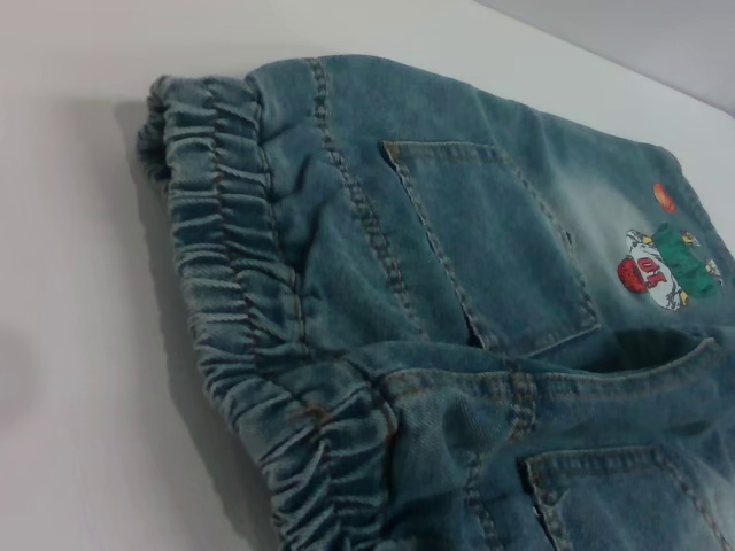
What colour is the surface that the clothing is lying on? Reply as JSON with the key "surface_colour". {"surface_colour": "white"}
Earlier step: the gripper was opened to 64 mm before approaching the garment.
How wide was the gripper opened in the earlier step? The gripper was opened to 64 mm.
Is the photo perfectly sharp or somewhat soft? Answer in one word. Soft
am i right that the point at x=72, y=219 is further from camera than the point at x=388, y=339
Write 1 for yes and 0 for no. 0
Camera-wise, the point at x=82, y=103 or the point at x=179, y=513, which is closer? the point at x=179, y=513
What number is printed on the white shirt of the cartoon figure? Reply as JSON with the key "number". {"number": "10"}
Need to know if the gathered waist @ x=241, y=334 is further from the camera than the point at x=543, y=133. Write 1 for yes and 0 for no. 0
